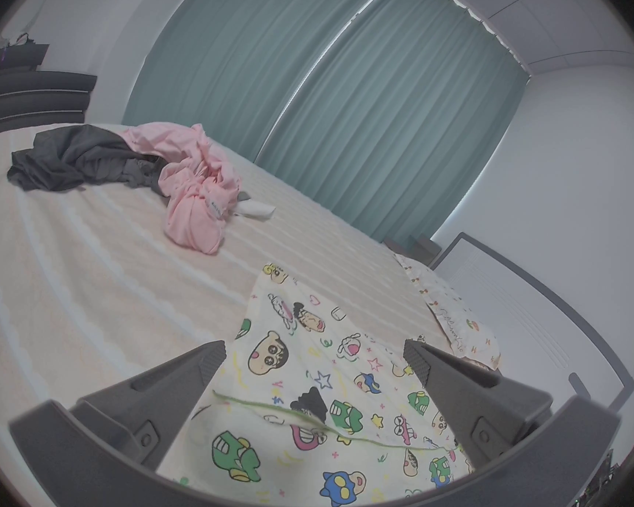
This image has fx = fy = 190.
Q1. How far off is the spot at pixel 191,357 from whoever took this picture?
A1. Its depth is about 6.6 cm.

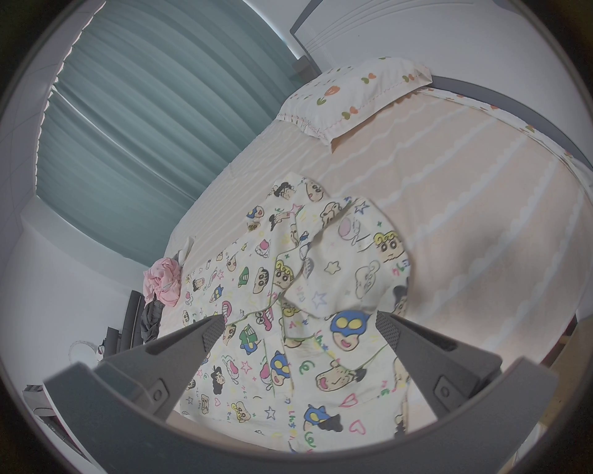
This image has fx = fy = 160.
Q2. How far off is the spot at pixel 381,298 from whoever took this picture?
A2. Its depth is about 16.0 cm.

